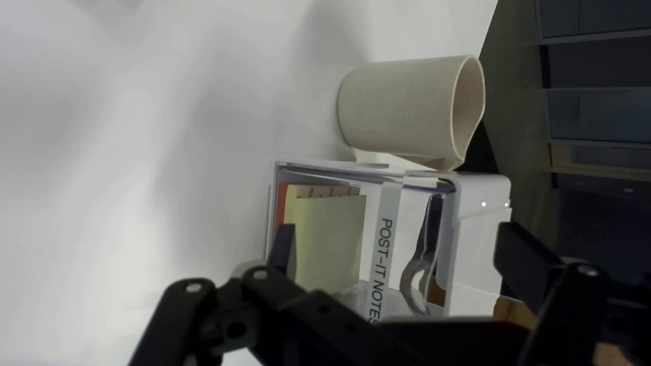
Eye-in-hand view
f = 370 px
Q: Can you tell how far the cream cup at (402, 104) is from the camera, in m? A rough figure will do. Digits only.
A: 0.28
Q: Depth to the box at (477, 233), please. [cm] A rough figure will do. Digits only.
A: 22
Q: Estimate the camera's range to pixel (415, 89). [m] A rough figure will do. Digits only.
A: 0.27
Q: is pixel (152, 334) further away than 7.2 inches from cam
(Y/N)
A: N.
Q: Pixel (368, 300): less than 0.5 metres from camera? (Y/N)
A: Y.
